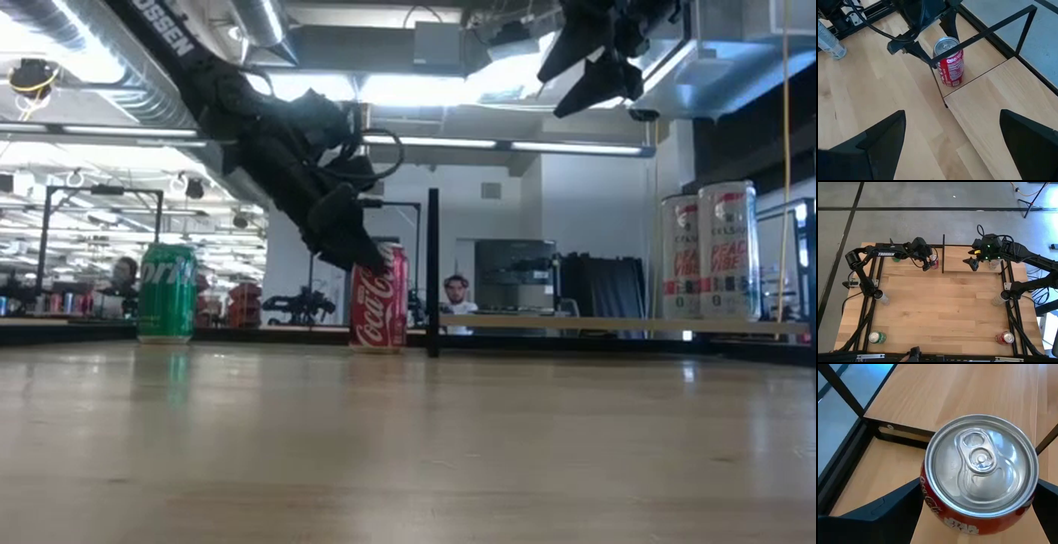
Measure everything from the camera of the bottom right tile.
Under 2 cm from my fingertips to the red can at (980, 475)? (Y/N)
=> N.
